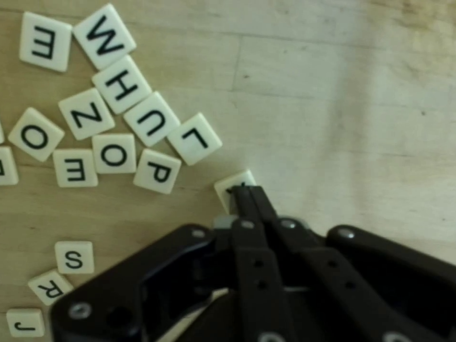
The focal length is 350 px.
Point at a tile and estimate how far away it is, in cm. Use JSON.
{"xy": [37, 134], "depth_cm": 15.5}
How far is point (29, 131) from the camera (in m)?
0.15
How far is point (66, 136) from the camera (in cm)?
15.8
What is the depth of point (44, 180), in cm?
16.9
